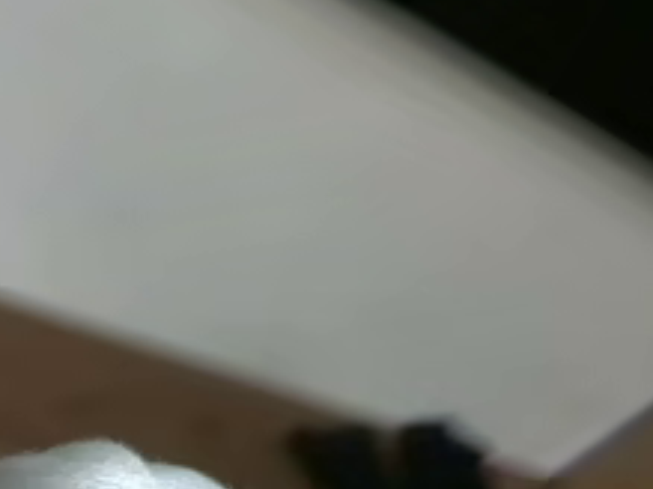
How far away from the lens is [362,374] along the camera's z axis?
3.386 ft

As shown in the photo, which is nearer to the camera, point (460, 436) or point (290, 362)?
point (290, 362)

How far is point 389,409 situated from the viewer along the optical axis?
1086mm

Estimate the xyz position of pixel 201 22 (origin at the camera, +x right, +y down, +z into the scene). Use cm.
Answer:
(-9.2, -16.0, 69.5)

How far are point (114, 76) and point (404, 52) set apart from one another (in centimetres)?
22.6

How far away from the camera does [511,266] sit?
969 millimetres

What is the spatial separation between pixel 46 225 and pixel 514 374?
55.4cm

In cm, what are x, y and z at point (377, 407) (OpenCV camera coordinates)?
(5.1, 17.7, 107.7)

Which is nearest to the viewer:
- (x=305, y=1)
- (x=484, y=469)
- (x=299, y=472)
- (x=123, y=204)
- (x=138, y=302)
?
(x=305, y=1)

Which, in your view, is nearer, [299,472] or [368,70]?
[368,70]

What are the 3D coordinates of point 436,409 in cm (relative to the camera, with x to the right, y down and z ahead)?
(11.7, 18.4, 110.7)

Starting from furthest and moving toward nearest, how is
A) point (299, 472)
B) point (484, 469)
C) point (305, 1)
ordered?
point (484, 469)
point (299, 472)
point (305, 1)

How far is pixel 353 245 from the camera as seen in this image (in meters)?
0.895

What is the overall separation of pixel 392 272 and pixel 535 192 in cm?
14.6

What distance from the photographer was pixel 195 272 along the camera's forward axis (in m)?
0.865

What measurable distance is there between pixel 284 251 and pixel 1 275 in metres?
0.252

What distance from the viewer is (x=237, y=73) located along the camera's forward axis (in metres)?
0.734

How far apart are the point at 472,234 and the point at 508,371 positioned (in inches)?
8.98

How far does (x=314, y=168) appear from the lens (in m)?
0.818

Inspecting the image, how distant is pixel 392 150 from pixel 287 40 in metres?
0.150

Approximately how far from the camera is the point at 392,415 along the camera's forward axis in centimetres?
109.7

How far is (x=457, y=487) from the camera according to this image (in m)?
1.054

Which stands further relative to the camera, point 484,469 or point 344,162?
point 484,469
